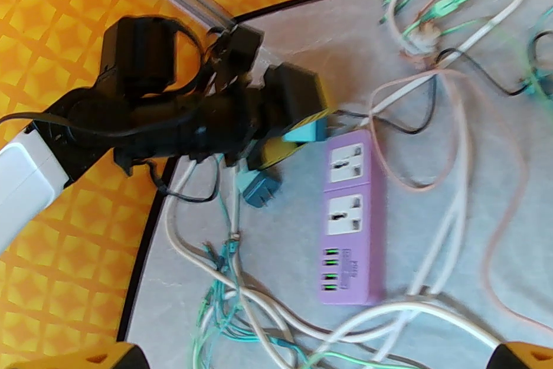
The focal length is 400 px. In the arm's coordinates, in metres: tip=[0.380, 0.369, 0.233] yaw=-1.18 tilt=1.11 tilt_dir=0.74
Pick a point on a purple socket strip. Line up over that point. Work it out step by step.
Purple socket strip: at (348, 218)
Going straight down, the gripper lands at: (484, 351)
Offset right in the image ≈ -0.097 m
Offset up in the image ≈ 0.127 m
Image right, in the arm's axes = (cos(yaw), sin(yaw)) = (cos(-1.18), sin(-1.18)) = (0.381, -0.925)
Image up, in the arm's axes = (-sin(yaw), cos(yaw)) = (0.925, 0.381)
Move = offset right × image right + offset up × image up = -0.097 × (0.381, -0.925) + 0.127 × (0.925, 0.381) = (0.081, 0.138) m
New position = tip + move = (0.380, 0.369) + (0.081, 0.138) = (0.461, 0.507) m
Length of the move = √(0.081² + 0.138²) = 0.160 m
Lined up before the move (within 0.02 m)? 0.160 ≥ 0.02, so no
